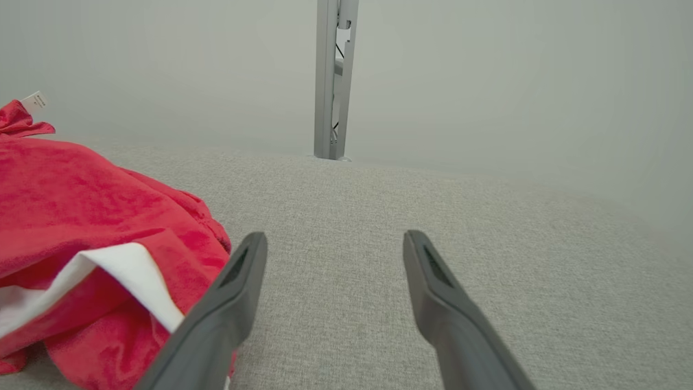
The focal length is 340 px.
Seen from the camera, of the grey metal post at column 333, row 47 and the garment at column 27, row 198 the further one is the grey metal post.
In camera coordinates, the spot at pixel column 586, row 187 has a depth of 71.3 centimetres.
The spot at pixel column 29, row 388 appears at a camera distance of 14.8 centimetres.
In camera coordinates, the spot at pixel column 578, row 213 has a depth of 36.3 centimetres.
